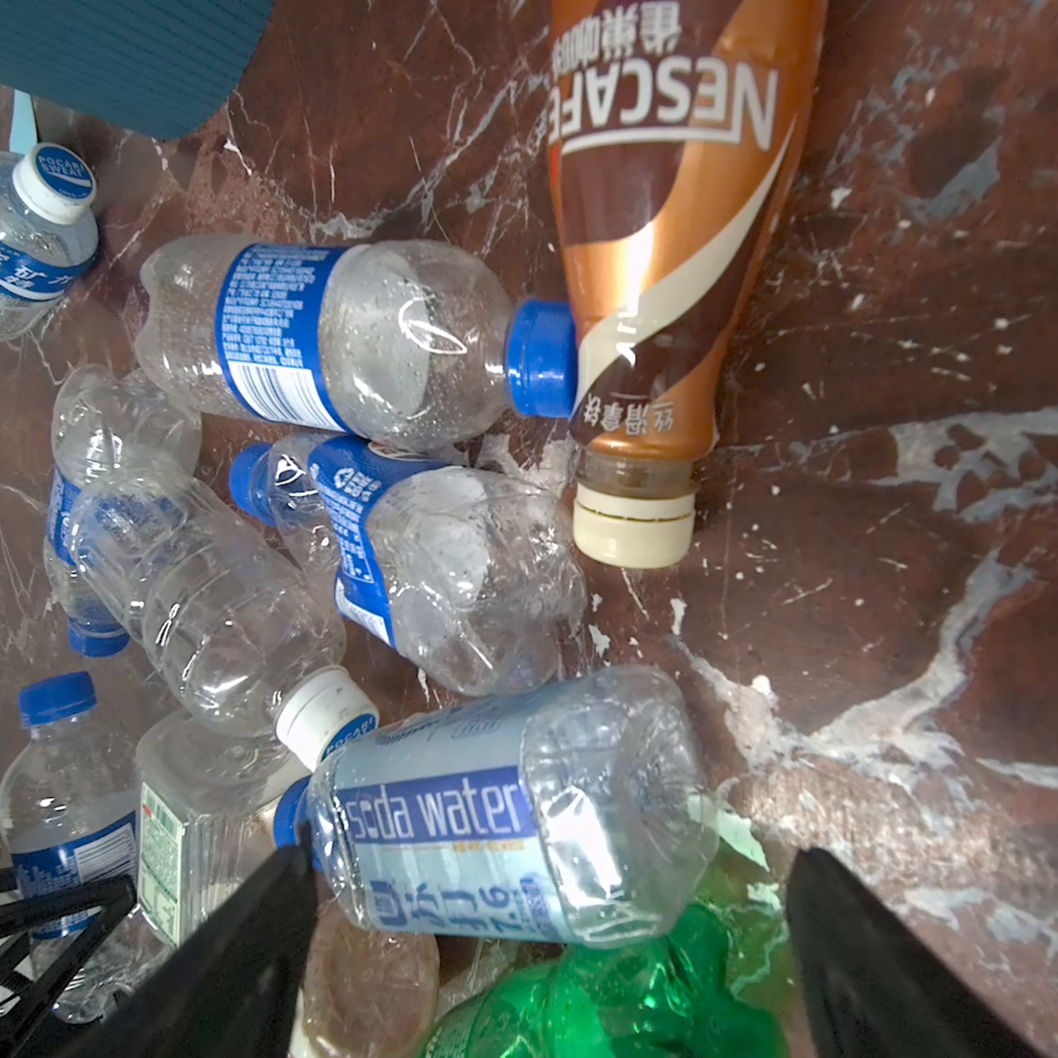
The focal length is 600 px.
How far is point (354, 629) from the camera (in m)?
0.26
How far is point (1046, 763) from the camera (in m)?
0.13
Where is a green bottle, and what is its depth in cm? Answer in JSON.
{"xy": [638, 1001], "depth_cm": 14.5}
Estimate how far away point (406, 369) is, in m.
0.17
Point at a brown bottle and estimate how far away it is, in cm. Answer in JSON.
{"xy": [680, 100], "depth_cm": 11.2}
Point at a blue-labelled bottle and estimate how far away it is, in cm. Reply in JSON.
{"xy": [380, 339], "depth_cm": 16.5}
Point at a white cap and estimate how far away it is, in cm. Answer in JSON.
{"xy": [632, 534], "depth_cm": 15.0}
